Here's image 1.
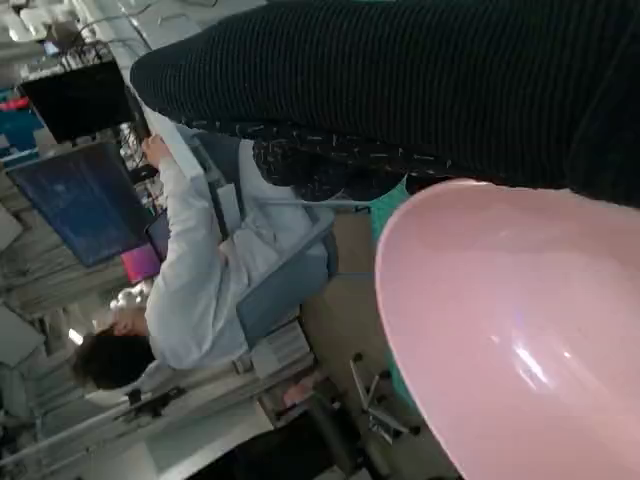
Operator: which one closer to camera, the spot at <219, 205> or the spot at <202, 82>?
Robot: spot at <202, 82>
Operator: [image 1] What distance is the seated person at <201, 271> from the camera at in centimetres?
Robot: 95.9
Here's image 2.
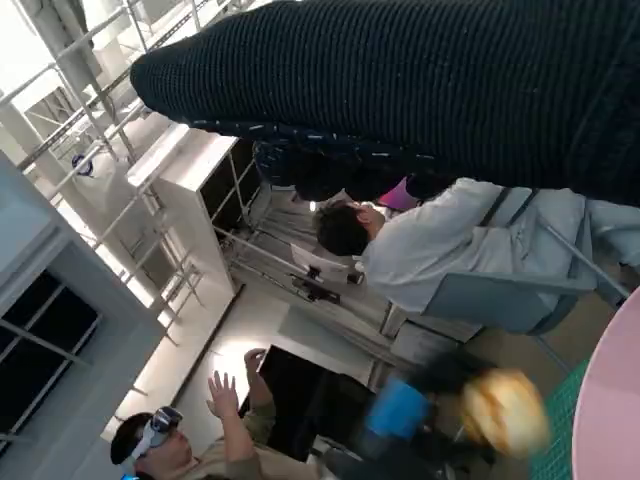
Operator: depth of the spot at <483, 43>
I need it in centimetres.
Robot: 6.4
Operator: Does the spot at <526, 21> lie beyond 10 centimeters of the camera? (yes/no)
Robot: no
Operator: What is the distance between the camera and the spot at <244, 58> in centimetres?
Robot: 7.8
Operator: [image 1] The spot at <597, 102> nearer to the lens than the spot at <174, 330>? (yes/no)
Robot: yes
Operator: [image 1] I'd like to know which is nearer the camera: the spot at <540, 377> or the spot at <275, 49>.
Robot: spot at <275, 49>
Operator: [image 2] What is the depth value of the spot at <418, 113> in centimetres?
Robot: 7.0
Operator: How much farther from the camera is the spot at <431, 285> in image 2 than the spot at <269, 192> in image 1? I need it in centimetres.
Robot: 19.1
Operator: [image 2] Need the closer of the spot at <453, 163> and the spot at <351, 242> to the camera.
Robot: spot at <453, 163>
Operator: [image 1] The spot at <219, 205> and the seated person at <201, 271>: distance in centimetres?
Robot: 16.9
